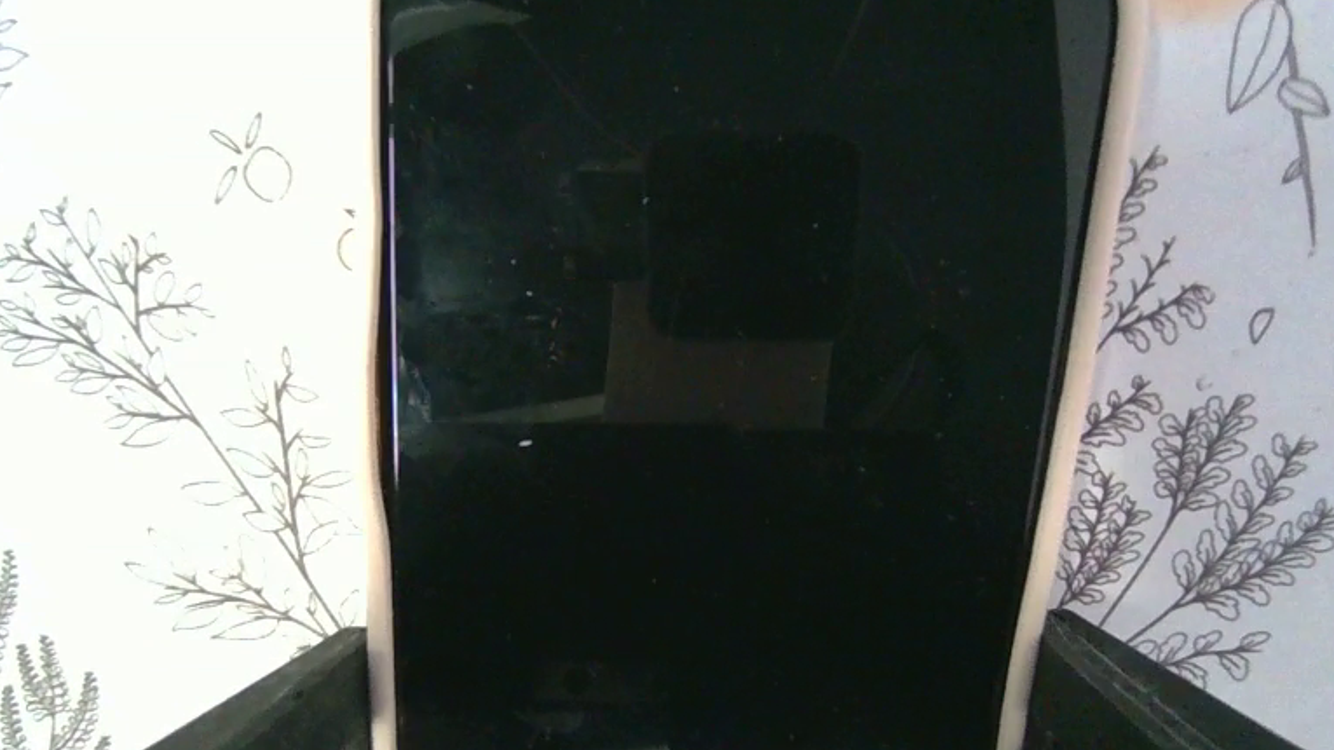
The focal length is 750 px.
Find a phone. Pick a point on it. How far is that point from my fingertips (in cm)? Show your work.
Where the fingertips would meet: at (705, 662), depth ≈ 9.5 cm
Phone: at (755, 180), depth ≈ 8.3 cm
Ahead = object depth - fingertip depth = 8.3 - 9.5 = -1.2 cm
Right of the fingertips ≈ 0.5 cm
Down from the fingertips ≈ -5.8 cm
Straight-line distance = sqrt(ahead^2 + right^2 + down^2) = sqrt((-1.2)^2 + 0.5^2 + (-5.8)^2) = 5.9 cm
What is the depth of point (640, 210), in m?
0.083
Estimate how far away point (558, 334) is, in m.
0.085
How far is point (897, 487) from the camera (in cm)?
8.9
